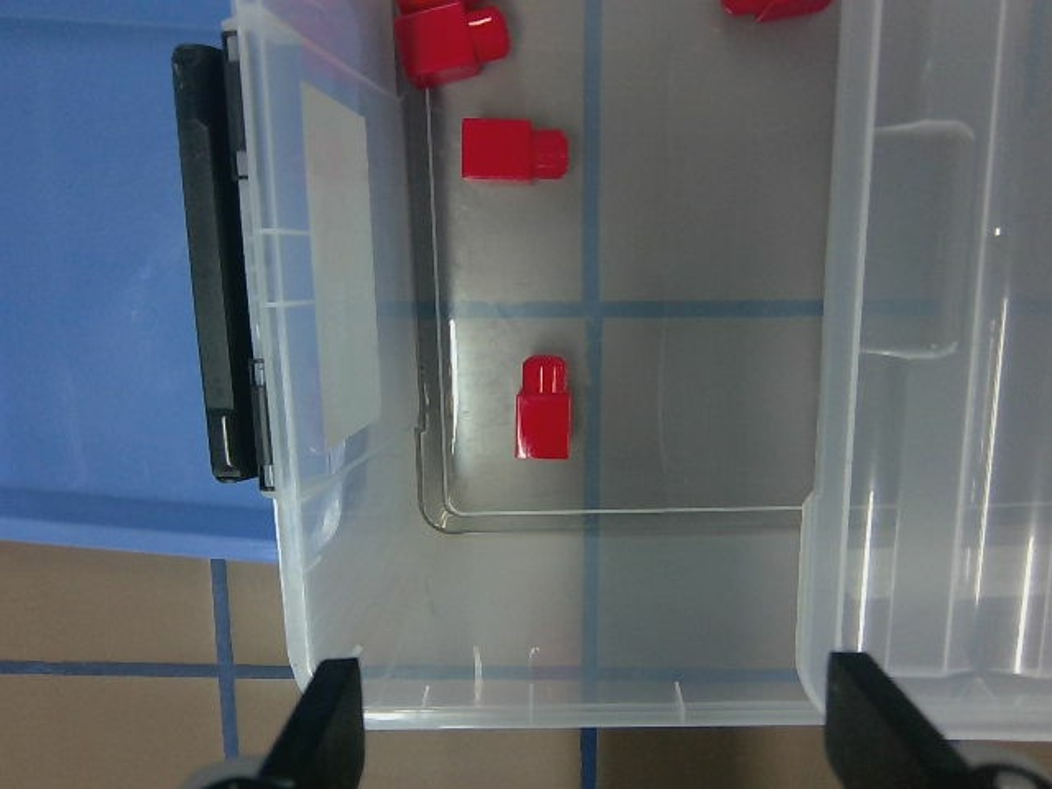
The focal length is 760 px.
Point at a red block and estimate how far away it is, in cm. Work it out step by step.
Location: (543, 403)
Edge pixels: (544, 355), (544, 457)
Apparent size = 457 - 355 = 102 px
Physical size ≈ 5.9 cm
Depth = focal length × physical size / apparent size = 760 × 5.9 / 102 = 44.0 cm
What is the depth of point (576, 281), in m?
0.454
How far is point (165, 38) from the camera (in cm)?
44.0
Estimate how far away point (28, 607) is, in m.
0.504
